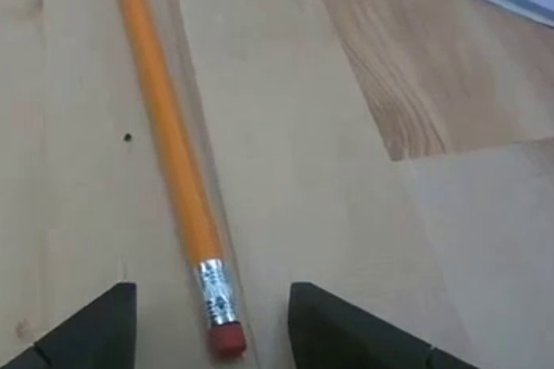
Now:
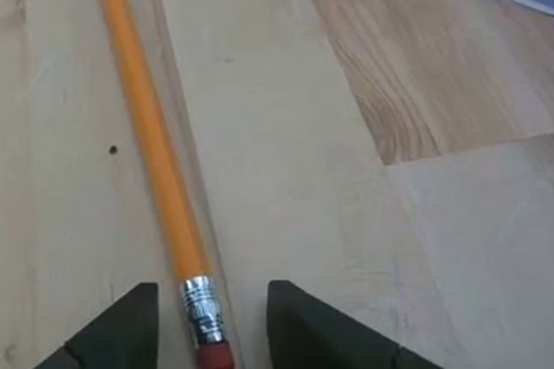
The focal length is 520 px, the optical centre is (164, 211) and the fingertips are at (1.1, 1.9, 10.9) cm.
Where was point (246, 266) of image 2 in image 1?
[260, 258]
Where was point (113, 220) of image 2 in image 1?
[128, 205]
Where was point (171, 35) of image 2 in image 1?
[185, 29]
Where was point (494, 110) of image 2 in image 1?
[497, 113]
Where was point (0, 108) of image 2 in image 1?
[16, 94]
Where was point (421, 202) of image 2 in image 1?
[428, 199]
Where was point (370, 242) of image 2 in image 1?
[379, 234]
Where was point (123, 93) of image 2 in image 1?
[138, 83]
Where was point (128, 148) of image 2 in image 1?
[142, 137]
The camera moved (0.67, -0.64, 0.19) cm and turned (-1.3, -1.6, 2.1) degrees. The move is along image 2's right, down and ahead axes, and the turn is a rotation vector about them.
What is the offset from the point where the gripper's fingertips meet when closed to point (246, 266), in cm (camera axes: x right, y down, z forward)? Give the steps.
Same point in image 1: (260, 258)
Lens distortion: small
Corrected for the turn = (260, 258) rotated by (1.3, 1.6, -2.1) degrees = (276, 243)
Disparity in x = 276 - 246 = 30 px
Pixels from centre = 276 - 164 = 112 px
Depth = (focal length * move right - pixels from centre * move ahead) / disparity = (520 * 0.67 - 112 * 0.19) / 30 = (348.4 - 21.28) / 30 = 327.12 / 30 = 10.9 cm
Right of the camera = (x - centre x) * depth / focal length = (246 - 164) * 10.9 / 520 = 1.7 cm
Down from the camera = (y - centre y) * depth / focal length = (266 - 211) * 10.9 / 520 = 1.2 cm
From the fingertips = (right, down, depth) - fingertips = (1.7, 1.2, 10.9) - (1.1, 1.9, 10.9) = (0.6, -0.7, 0.0) cm
Is that point where the fingertips would close? yes
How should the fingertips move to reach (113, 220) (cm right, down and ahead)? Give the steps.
Same point in image 1: (128, 205)
Lens distortion: small
Corrected for the turn = (128, 205) rotated by (1.3, 1.6, -2.1) degrees = (142, 194)
Disparity in x = 142 - 113 = 29 px
Pixels from centre = 142 - 164 = -22 px
Depth = (focal length * move right - pixels from centre * move ahead) / disparity = (520 * 0.67 - (-22) * 0.19) / 29 = (348.4 - (-4.18)) / 29 = 352.58 / 29 = 12.2 cm
Right of the camera = (x - centre x) * depth / focal length = (113 - 164) * 12.2 / 520 = -1.2 cm
Down from the camera = (y - centre y) * depth / focal length = (220 - 211) * 12.2 / 520 = 0.2 cm
From the fingertips = (right, down, depth) - fingertips = (-1.2, 0.2, 12.2) - (1.1, 1.9, 10.9) = (-2.3, -1.7, 1.3) cm
Is that point where the fingertips would close? no
